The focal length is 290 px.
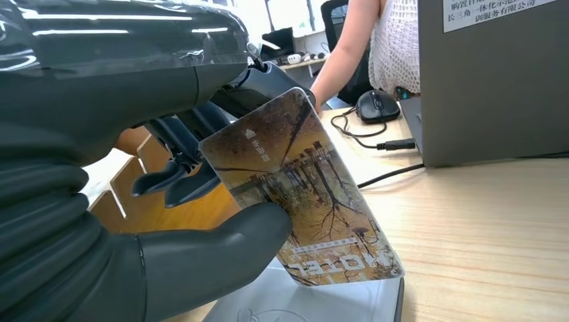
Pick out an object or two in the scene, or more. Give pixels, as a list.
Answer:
- printed card (304,194)

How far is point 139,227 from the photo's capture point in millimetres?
167

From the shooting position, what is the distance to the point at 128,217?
0.162m

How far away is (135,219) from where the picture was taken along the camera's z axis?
0.544 feet

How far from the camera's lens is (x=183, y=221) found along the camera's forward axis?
0.196 m

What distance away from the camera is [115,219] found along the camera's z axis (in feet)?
0.510
